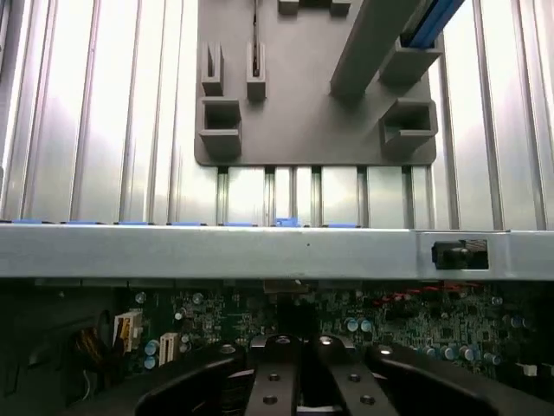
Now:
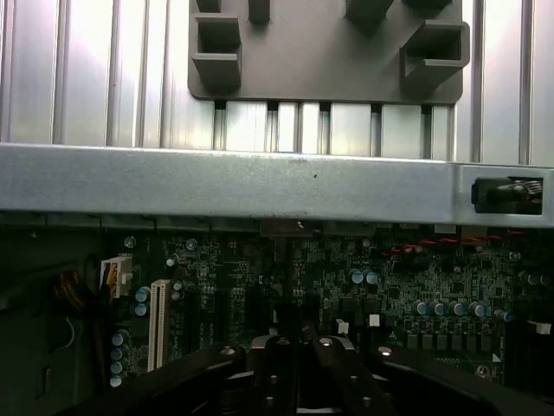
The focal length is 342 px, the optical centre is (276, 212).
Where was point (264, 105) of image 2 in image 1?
[262, 169]
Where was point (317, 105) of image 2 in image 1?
[309, 168]
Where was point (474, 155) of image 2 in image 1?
[452, 208]
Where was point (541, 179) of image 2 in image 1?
[485, 241]
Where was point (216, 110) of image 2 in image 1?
[219, 174]
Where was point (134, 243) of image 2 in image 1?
[144, 298]
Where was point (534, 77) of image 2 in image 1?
[497, 140]
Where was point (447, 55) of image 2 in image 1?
[419, 124]
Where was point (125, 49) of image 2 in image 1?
[139, 124]
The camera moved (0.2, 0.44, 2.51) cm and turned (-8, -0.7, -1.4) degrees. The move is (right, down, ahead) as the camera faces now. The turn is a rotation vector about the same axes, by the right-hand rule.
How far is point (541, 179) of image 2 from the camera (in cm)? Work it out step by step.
Match in image 1: (485, 241)
Lens distortion: small
Corrected for the turn = (485, 241) rotated by (8, 0.7, 1.4) degrees = (490, 198)
Parallax in x = 490 - 541 = -51 px
Pixels from centre = 490 - 276 = 214 px
Depth = (focal length · move right - pixels from centre · move ahead) / parallax = (342 · 0.2 - 214 · 2.51) / (-51) = (68.4 - 537.14) / (-51) = -468.74 / (-51) = 9.2 cm
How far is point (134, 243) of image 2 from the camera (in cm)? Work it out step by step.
Match in image 1: (144, 298)
Lens distortion: small
Corrected for the turn = (144, 298) rotated by (8, 0.7, 1.4) degrees = (150, 245)
Parallax in x = 150 - 134 = 16 px
Pixels from centre = 150 - 276 = -126 px
Depth = (focal length · move right - pixels from centre · move ahead) / parallax = (342 · 0.2 - (-126) · 2.51) / 16 = (68.4 - (-316.26)) / 16 = 384.66 / 16 = 24.0 cm
